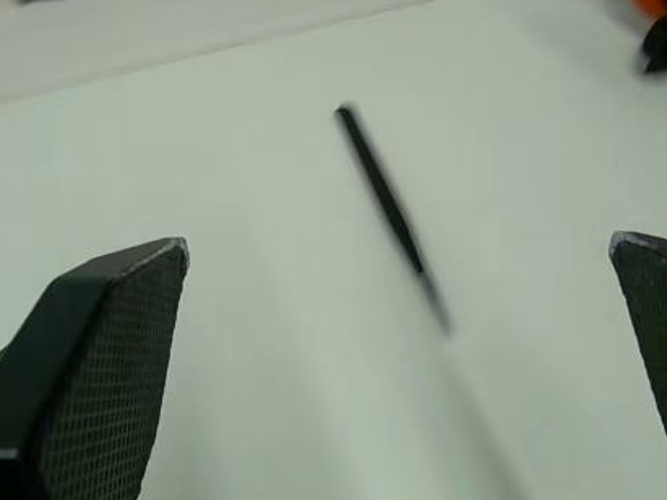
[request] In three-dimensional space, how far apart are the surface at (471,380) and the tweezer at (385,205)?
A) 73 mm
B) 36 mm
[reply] A)
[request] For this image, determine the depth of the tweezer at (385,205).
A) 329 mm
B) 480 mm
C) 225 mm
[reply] C)
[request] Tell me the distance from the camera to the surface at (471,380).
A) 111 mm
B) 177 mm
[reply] B)
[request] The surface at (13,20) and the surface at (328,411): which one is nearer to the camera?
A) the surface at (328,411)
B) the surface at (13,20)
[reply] A)
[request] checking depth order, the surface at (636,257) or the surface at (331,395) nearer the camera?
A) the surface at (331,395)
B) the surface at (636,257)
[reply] B)
